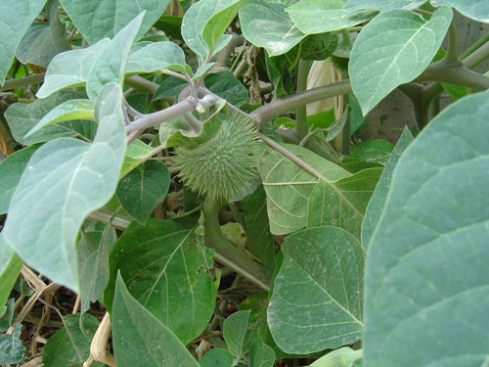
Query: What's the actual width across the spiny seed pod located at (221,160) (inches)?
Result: About 1.7 inches.
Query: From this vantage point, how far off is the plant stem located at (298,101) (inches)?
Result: 16.3 inches.
